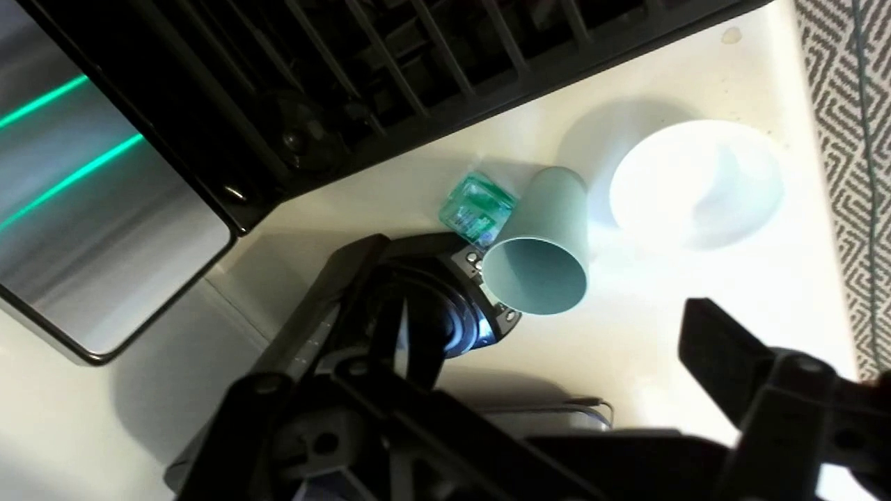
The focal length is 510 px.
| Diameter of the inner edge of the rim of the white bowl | 12.2 centimetres |
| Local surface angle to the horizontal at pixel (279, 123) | 2 degrees |
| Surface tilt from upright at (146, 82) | 5 degrees |
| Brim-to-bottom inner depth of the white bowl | 2.9 centimetres |
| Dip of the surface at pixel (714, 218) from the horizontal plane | 39 degrees |
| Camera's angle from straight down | 45 degrees |
